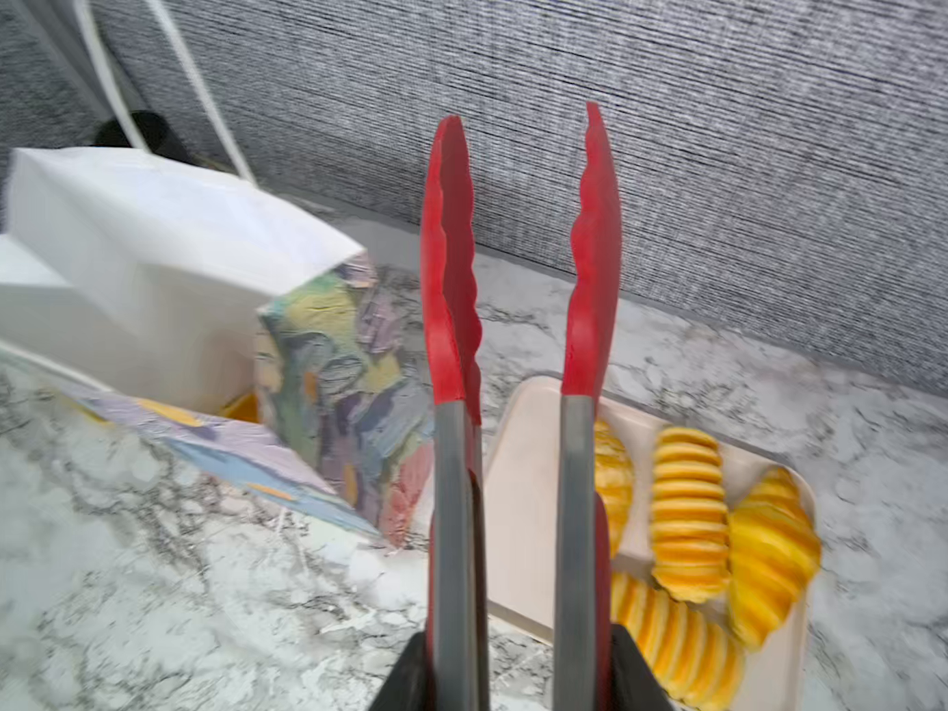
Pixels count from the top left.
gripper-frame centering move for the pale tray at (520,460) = right: 2 millimetres, down: 168 millimetres
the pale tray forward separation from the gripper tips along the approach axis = 323 millimetres
